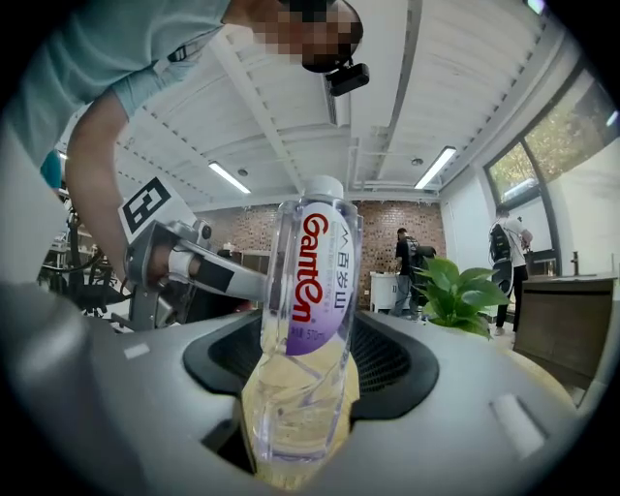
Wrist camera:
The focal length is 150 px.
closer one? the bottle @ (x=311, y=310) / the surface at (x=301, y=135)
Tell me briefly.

Closer: the bottle @ (x=311, y=310)

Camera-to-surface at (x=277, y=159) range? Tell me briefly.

About 2.67 metres from the camera.

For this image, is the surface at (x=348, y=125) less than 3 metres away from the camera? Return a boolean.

true

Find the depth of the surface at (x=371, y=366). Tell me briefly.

0.07 metres or so.

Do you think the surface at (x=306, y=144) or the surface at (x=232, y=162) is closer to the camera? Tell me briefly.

The surface at (x=306, y=144).

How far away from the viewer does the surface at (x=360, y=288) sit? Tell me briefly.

About 2.99 metres from the camera.

